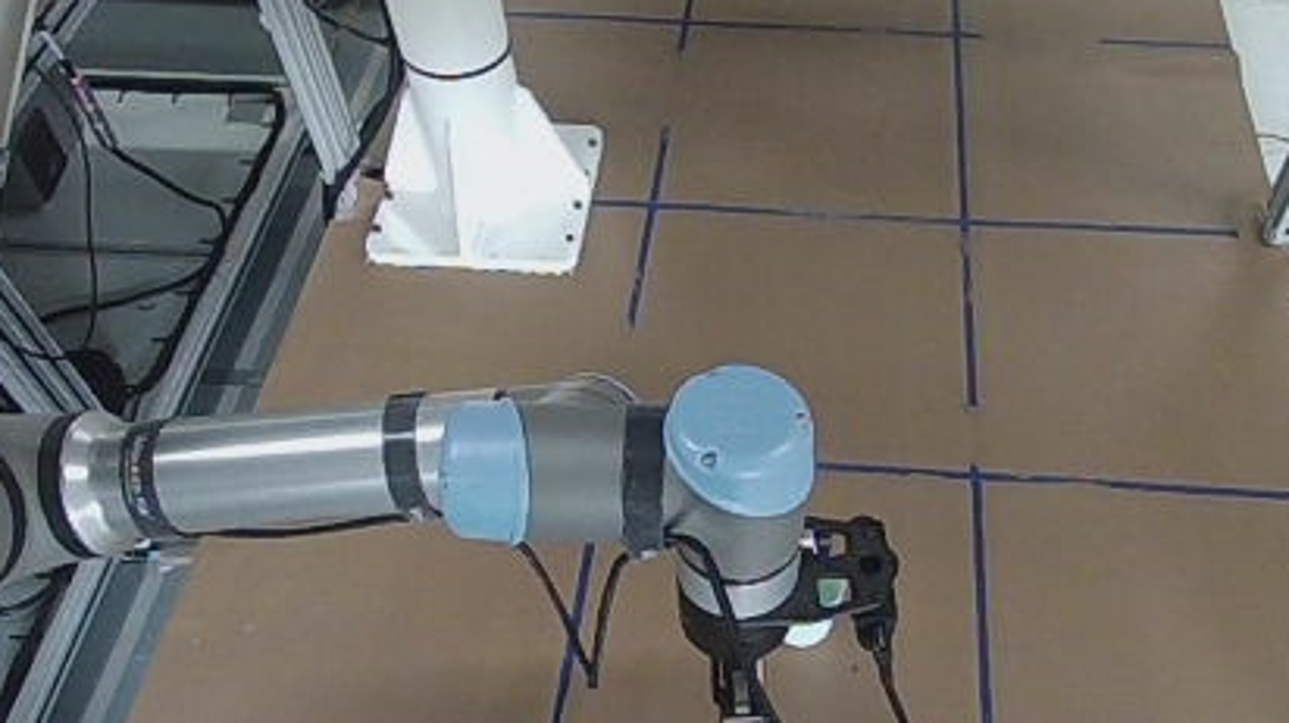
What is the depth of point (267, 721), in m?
1.074
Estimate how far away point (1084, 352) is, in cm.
134.3
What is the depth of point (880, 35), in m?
1.700
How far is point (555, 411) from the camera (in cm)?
60.6
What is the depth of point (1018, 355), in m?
1.342
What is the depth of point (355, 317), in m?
1.367
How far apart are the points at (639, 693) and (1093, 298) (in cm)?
73.3
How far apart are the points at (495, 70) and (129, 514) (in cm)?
75.3
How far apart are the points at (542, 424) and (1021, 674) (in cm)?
65.5
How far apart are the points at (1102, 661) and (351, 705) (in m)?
0.716
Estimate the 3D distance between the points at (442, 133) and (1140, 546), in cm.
90.2
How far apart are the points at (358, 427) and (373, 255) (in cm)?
77.9
